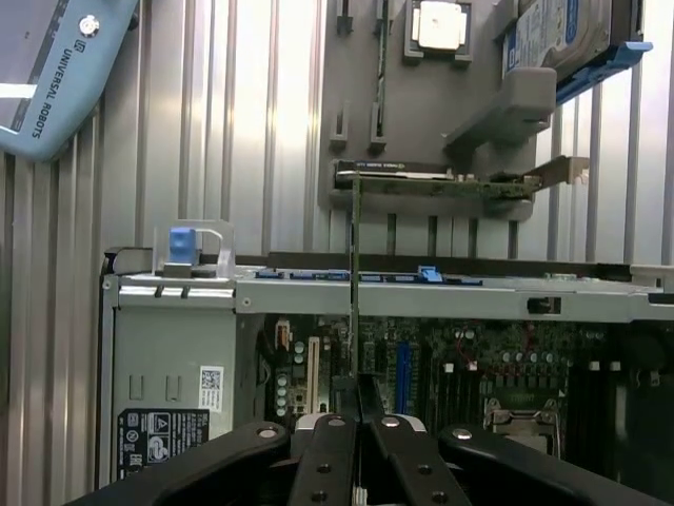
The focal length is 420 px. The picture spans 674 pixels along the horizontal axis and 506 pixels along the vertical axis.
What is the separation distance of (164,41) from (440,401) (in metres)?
0.422

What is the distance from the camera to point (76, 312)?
38.4cm

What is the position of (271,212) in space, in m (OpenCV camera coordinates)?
(-0.061, -0.043, 0.392)

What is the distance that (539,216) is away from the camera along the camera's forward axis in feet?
1.328

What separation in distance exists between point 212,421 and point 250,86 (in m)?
0.300

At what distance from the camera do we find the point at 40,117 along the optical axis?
347 millimetres

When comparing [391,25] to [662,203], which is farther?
[662,203]

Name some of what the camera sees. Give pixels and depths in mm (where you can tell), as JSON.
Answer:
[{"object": "ram", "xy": [355, 274]}, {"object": "motherboard", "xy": [474, 370], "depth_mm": 379}]

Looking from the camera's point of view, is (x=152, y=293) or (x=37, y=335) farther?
(x=37, y=335)

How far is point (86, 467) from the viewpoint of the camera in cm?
38.8

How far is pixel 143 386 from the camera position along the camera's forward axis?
22.7cm

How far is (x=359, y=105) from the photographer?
15.19 inches

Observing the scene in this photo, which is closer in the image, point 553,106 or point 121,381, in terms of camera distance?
point 121,381

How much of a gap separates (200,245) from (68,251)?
0.127 metres

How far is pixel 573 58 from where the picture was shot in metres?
0.279

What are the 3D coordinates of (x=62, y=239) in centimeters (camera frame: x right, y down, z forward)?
(-25.5, -1.7, 38.3)

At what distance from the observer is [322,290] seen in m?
0.226

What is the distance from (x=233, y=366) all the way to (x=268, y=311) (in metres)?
0.038
